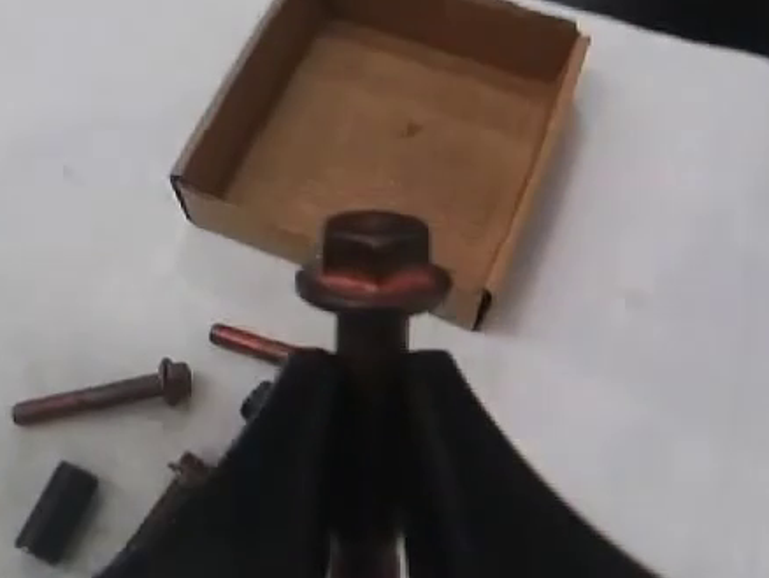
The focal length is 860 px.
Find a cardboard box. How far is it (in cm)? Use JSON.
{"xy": [385, 90], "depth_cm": 44.9}
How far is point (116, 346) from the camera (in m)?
0.379
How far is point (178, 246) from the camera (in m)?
0.405
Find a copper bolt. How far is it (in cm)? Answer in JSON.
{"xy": [171, 385], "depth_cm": 35.7}
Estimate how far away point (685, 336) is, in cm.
38.2
